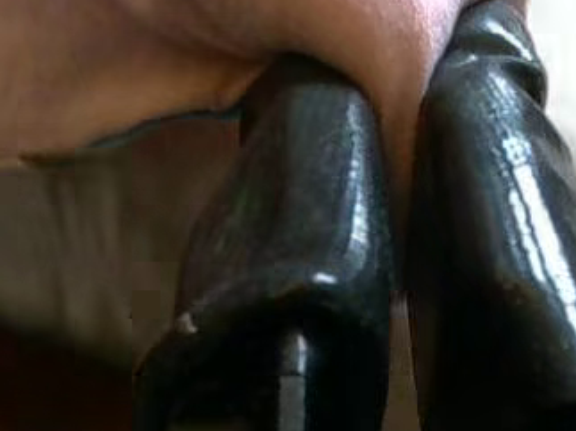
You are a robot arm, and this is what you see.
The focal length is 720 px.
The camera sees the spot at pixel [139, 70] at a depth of 97 mm.
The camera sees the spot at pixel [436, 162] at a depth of 61 mm.
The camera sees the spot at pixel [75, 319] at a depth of 617 mm.
